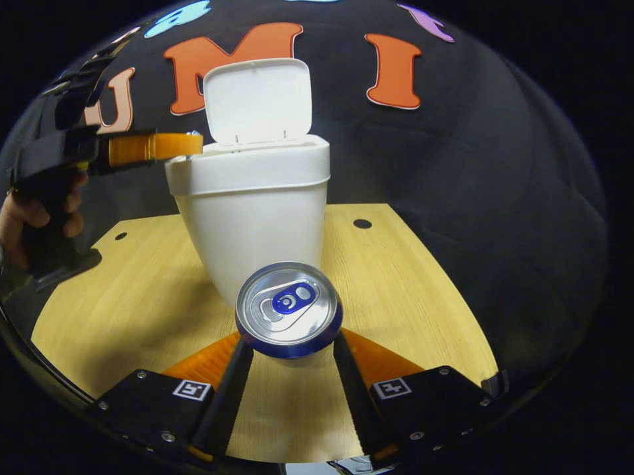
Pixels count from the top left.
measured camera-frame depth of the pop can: 96 mm
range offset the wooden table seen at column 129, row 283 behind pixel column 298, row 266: 192 mm
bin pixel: column 251, row 218
